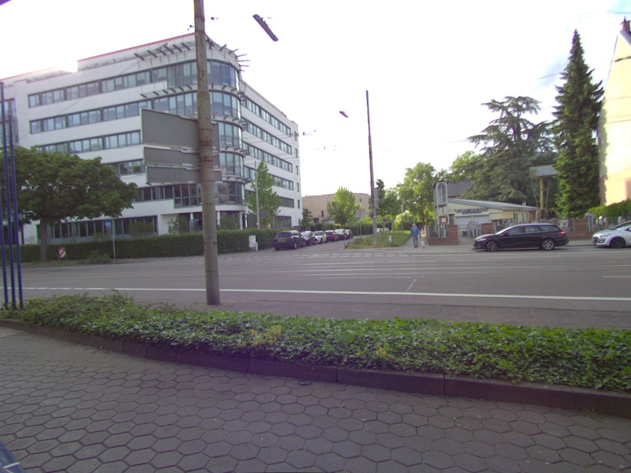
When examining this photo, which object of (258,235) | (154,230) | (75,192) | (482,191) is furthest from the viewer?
(482,191)

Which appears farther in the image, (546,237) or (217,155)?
(546,237)

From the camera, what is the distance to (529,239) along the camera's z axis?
23.2 meters

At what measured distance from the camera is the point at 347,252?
94.4 ft

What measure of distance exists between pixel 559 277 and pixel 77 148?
4901cm

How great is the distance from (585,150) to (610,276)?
34.7 metres

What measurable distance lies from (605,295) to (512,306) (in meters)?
2.47

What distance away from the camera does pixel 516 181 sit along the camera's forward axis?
76.9 m

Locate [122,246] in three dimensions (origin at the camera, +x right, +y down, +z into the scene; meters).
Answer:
(-16.82, 0.83, 33.38)

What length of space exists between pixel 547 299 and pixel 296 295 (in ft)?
19.6

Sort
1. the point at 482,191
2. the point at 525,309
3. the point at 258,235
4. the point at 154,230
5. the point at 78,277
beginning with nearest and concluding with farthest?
the point at 525,309 < the point at 78,277 < the point at 258,235 < the point at 154,230 < the point at 482,191

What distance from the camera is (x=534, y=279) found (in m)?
11.6

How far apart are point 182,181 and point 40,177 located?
86.2 ft

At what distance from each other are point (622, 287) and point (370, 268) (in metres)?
8.33

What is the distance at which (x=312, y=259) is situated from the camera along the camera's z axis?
78.8ft

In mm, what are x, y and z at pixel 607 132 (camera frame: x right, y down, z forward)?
(26000, -9074, 36807)

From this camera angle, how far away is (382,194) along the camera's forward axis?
129ft

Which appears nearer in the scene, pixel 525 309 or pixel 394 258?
pixel 525 309

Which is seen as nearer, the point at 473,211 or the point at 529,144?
the point at 473,211

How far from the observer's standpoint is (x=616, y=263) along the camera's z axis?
14038 mm

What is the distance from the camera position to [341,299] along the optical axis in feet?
33.1

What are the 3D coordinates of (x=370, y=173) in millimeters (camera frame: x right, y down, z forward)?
(4205, -4776, 30895)

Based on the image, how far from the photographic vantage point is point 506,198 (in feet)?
219
